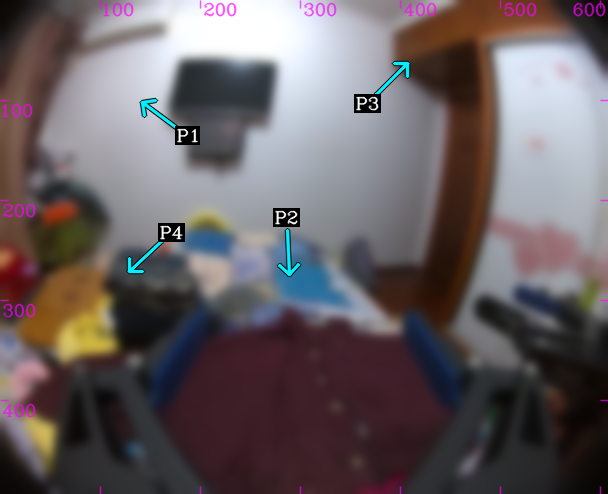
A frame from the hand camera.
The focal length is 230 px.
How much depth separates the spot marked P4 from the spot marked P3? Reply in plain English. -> I'd say 104.8 cm.
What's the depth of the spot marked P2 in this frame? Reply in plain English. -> That's 82.1 cm.
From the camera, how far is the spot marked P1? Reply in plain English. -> Around 108.6 cm.
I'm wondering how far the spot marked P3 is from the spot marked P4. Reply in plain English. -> Around 226.1 cm.
